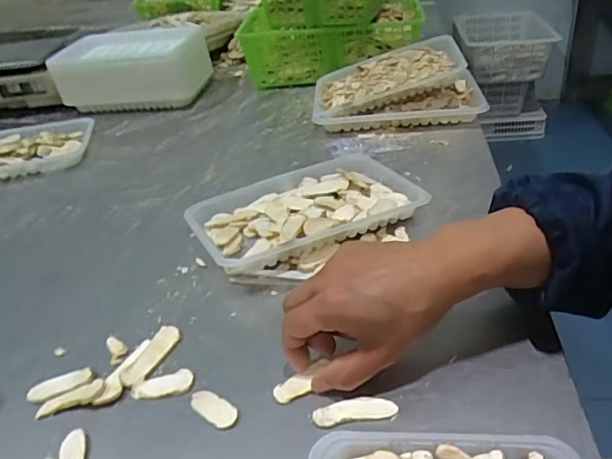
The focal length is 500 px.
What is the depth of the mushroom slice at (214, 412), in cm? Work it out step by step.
Endpoints: (192, 394), (235, 424)
Real span: about 3.8 cm
Apparent span = sqrt((235 - 192)^2 + (424 - 394)^2) = 52 px
Depth = focal length * real span / apparent span = 500 * 3.8 / 52 = 36.5 cm
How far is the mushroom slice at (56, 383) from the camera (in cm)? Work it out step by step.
Endpoints: (26, 400), (93, 371)
Real span: about 5.7 cm
Apparent span = sqrt((93 - 26)^2 + (400 - 371)^2) = 73 px
Depth = focal length * real span / apparent span = 500 * 5.7 / 73 = 39.0 cm
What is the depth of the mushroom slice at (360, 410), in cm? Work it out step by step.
Endpoints: (311, 417), (398, 405)
Real span: about 6.1 cm
Apparent span = sqrt((398 - 311)^2 + (417 - 405)^2) = 88 px
Depth = focal length * real span / apparent span = 500 * 6.1 / 88 = 34.7 cm
